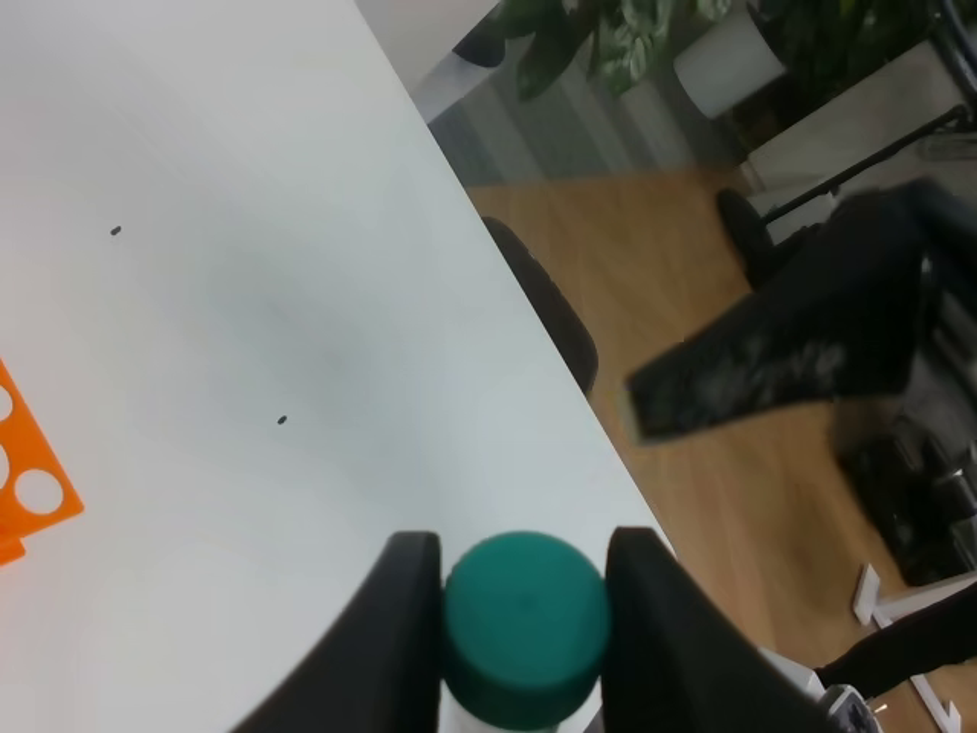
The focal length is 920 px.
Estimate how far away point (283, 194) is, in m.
0.583
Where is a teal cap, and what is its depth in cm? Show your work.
Position in the image: (527, 617)
Edges: (444, 632), (608, 632)
Span in pixels = 608 − 444 = 164 px
Physical span ≈ 1.9 cm
Depth = focal length × physical span ÷ span in pixels = 920 × 1.9 ÷ 164 = 10.7 cm
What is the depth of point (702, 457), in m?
2.868
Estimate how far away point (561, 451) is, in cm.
68.8
